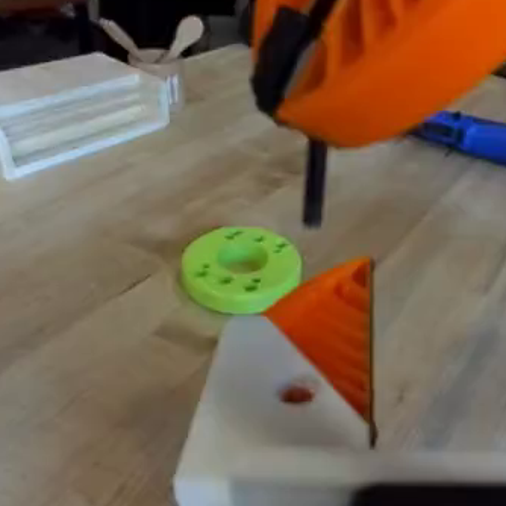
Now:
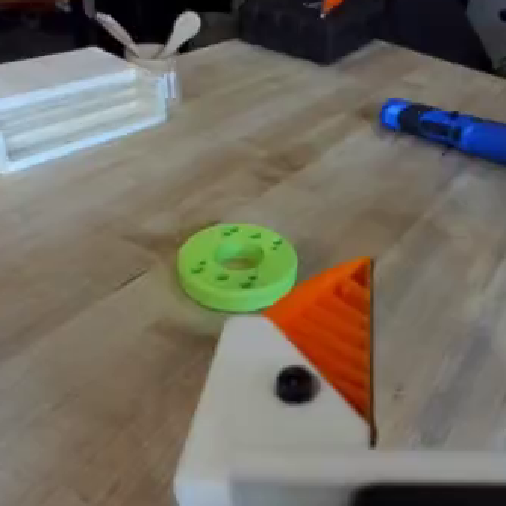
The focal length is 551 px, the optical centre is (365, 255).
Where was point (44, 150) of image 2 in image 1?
[49, 156]
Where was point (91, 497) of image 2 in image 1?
[97, 500]
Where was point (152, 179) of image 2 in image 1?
[156, 183]
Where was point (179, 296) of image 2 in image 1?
[183, 299]
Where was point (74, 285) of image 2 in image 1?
[80, 289]
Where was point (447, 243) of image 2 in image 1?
[450, 244]
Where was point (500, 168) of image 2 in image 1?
[503, 169]
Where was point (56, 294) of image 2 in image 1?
[62, 298]
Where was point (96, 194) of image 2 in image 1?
[100, 199]
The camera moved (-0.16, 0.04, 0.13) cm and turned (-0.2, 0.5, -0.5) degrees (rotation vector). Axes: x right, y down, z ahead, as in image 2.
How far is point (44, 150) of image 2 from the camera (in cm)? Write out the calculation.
Match in image 1: (49, 156)
Lens distortion: small
Corrected for the turn = (49, 156) rotated by (0.2, -0.5, 0.5) degrees = (43, 151)
Shift in x = 43 - 44 = -1 px, too small to triangulate
Depth by eye ~ 53.3 cm
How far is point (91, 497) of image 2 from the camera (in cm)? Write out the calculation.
Match in image 1: (97, 500)
Lens distortion: small
Corrected for the turn = (97, 500) rotated by (0.2, -0.5, 0.5) degrees = (89, 496)
Shift in x = 89 - 91 = -2 px, too small to triangulate
Depth by eye ~ 28.4 cm
